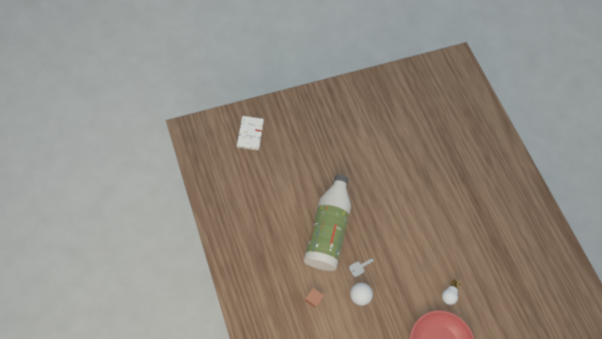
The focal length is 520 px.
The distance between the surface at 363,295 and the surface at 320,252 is 115 millimeters.
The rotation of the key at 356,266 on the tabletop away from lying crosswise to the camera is 29 deg.
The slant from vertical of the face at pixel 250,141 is 89 deg.
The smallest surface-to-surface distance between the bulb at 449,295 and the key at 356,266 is 149 millimeters.
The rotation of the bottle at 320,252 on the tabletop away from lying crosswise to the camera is 75 deg.
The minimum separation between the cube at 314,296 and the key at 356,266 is 77 millimeters.
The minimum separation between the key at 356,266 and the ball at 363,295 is 21 millimeters.
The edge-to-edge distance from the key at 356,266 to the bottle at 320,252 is 35 millimeters.
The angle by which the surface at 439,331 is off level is 0 deg.
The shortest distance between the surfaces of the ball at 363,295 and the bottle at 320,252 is 46 millimeters.
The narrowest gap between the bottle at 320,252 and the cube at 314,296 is 44 millimeters.
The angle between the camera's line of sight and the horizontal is 66 deg.
